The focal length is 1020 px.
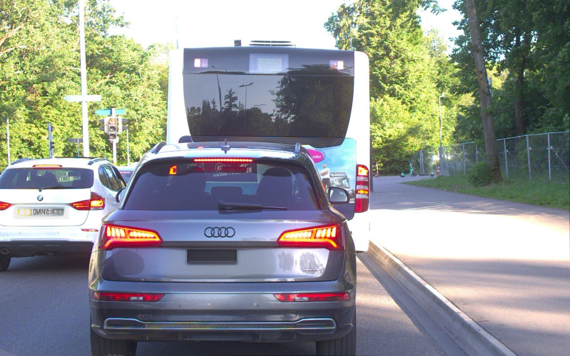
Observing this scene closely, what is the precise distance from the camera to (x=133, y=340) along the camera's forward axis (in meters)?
6.57

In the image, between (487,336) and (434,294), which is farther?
(434,294)

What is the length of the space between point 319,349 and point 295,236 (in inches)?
33.7

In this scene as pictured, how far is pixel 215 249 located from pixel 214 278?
0.60 feet

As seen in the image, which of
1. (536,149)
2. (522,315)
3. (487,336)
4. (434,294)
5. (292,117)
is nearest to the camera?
(487,336)

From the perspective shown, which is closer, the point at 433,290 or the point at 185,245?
the point at 185,245

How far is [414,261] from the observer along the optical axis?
13447mm

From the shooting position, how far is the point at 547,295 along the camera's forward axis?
9.90 metres

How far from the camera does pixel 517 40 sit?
4724 centimetres

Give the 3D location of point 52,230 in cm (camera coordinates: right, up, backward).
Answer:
(-295, -72, -1304)

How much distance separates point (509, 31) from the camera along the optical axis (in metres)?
47.8

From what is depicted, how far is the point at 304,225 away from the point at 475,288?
4.49 meters

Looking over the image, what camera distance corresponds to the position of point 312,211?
6743 mm

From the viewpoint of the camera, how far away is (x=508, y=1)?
44.0 metres

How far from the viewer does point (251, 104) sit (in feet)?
40.4

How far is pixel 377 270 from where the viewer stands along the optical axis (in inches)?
550

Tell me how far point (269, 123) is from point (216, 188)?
18.6ft

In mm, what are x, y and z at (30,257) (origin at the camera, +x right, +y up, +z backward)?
(-3396, -1110, -13670)

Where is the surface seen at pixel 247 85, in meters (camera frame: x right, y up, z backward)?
(-0.43, 1.07, -12.33)

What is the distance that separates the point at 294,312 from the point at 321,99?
6061 millimetres

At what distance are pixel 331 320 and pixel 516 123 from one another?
49441 mm

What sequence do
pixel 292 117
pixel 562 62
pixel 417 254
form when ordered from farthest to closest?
pixel 562 62 → pixel 417 254 → pixel 292 117

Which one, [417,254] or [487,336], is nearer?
[487,336]
